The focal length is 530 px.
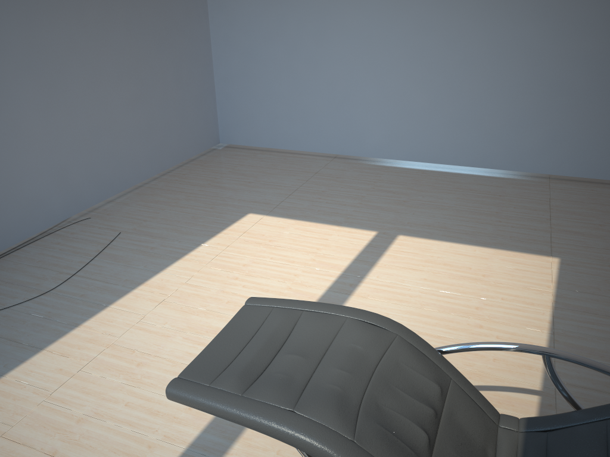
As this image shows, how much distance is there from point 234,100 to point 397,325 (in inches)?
203

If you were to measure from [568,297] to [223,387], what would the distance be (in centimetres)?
263

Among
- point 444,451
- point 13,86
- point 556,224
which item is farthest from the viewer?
point 556,224

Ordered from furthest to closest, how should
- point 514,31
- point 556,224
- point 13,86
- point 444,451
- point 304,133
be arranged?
point 304,133 → point 514,31 → point 556,224 → point 13,86 → point 444,451

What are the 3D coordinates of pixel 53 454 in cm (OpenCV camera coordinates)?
(-112, 101, 235)

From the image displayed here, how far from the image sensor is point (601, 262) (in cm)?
387

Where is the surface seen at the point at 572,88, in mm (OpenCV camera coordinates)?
(2609, -1367, 5147)

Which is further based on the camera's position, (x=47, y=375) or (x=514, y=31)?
(x=514, y=31)

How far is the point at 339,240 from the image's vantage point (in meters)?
4.29

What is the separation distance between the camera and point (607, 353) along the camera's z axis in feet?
9.57

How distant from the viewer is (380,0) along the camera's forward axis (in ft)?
18.1

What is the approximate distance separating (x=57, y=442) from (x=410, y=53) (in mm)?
4817

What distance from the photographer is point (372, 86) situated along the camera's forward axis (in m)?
5.89

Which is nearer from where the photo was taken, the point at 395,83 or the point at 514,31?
the point at 514,31

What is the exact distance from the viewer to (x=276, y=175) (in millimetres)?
5833

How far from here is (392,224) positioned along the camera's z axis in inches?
180

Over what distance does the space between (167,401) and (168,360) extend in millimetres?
325

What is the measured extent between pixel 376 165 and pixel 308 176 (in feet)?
2.78

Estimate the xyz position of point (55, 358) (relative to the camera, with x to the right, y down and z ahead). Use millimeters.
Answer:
(-1403, 733, 2974)

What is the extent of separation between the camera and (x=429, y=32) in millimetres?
5441

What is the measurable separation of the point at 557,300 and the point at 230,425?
7.31 feet

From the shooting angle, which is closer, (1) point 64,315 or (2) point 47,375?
(2) point 47,375

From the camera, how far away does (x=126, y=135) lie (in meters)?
5.28
